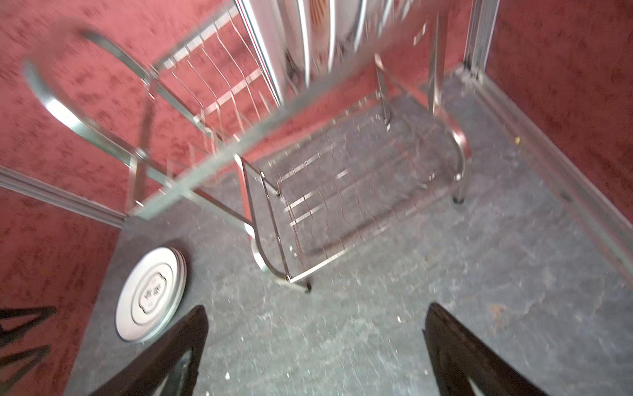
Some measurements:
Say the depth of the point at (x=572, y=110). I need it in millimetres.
353 millimetres
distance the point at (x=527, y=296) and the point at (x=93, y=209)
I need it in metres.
1.142 metres
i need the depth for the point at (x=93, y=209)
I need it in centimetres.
75.7 centimetres
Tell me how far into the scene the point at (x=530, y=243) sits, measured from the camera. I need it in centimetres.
32.2 centimetres
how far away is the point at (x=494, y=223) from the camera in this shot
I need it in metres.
0.350 metres
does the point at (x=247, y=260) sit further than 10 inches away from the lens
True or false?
True
